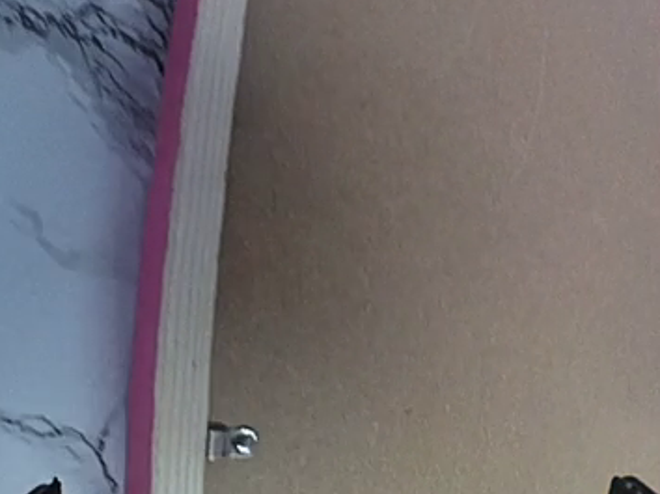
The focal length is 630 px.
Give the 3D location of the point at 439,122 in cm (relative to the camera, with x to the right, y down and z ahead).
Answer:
(3.8, -4.3, 21.4)

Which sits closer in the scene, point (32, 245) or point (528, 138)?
point (32, 245)

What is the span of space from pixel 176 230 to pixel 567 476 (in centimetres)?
20.3

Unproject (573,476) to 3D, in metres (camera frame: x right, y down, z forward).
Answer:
(0.108, 0.104, 0.255)

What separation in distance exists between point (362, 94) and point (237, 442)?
111mm

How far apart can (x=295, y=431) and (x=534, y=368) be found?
0.368 ft

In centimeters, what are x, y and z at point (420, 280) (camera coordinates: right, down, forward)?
(3.0, 1.1, 20.4)

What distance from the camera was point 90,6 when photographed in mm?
155

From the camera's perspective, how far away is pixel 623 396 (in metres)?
0.285

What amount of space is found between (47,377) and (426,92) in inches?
5.95

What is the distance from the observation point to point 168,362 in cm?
15.0

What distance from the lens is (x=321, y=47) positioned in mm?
186

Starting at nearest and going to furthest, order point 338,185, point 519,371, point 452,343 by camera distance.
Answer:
point 338,185 → point 452,343 → point 519,371

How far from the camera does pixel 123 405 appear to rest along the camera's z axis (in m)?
0.156

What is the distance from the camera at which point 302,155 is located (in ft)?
0.591

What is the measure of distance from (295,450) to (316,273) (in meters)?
0.051

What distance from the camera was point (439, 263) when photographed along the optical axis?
8.27 inches

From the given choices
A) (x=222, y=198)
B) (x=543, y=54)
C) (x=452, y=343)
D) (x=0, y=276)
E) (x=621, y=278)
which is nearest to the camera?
(x=0, y=276)

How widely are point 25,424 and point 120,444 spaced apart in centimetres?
2.6

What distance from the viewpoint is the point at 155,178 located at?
0.536 ft

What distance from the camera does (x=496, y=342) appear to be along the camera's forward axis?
0.743ft

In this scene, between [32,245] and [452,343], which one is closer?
[32,245]
